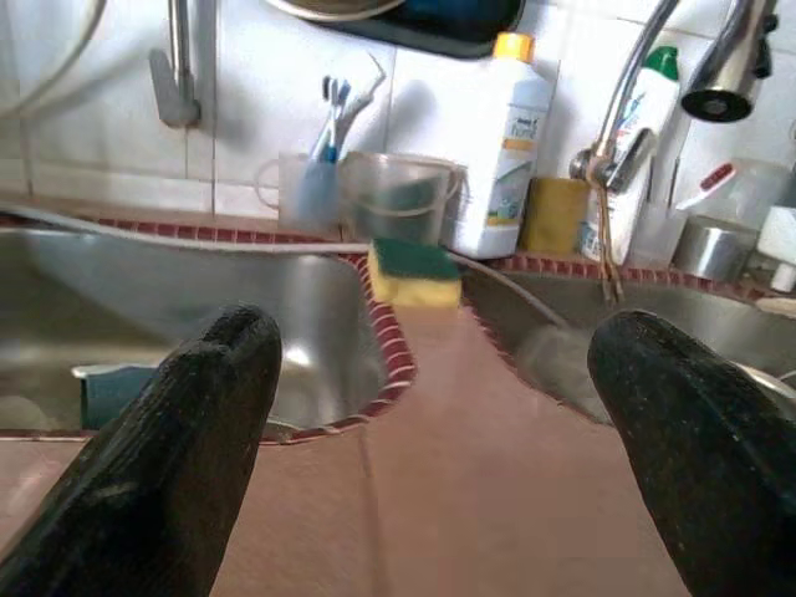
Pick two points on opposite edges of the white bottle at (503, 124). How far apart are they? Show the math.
True size: about 22.2 cm
Edge pixels: (474, 258), (524, 35)
Size in pixels = sqrt((524 - 474)^2 + (258 - 35)^2) = 229 px
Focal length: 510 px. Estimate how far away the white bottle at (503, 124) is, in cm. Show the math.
Distance from the camera = focal length * true size / size in pixels = 510 * 22.2 / 229 = 49.4 cm
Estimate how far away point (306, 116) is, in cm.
54.9
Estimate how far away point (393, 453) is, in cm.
22.1
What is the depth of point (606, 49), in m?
0.571
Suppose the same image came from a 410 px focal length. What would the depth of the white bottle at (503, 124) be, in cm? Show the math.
Distance from the camera = focal length * true size / size in pixels = 410 * 22.2 / 229 = 39.7 cm
